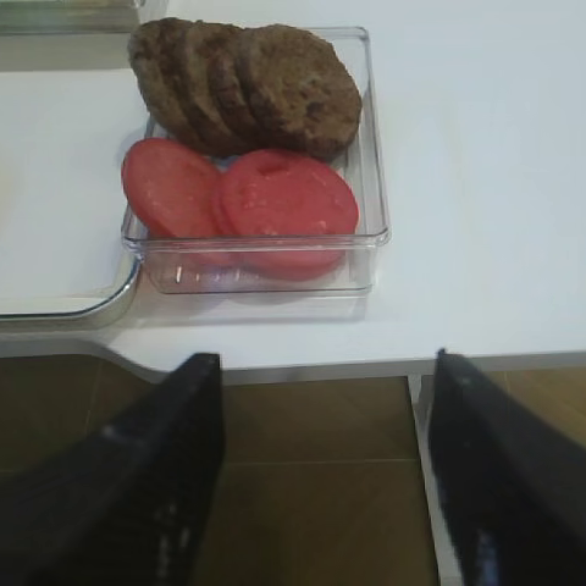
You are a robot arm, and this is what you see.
Prompt: After a 10 centimetres push forward along its pointing axis, is the end effector still shy of the red slice located at 170,182? (Y/N)
Response: Y

Prompt: Is the red slice located at 170,182 on the left or right of the gripper as seen in the photo?
Response: left

